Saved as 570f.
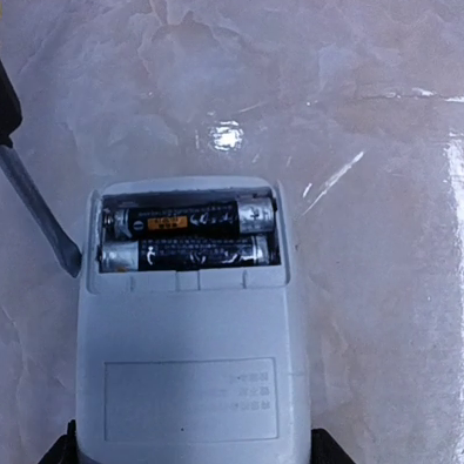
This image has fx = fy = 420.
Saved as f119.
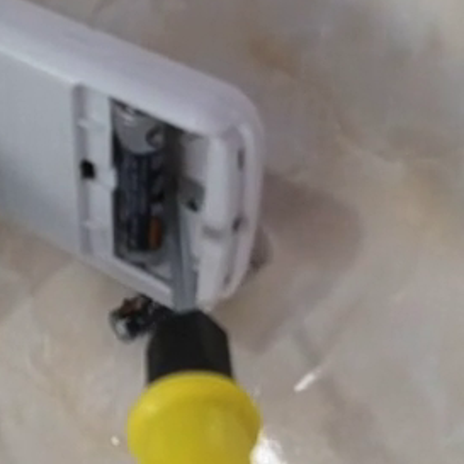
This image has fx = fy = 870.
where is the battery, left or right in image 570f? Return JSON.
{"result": "left"}

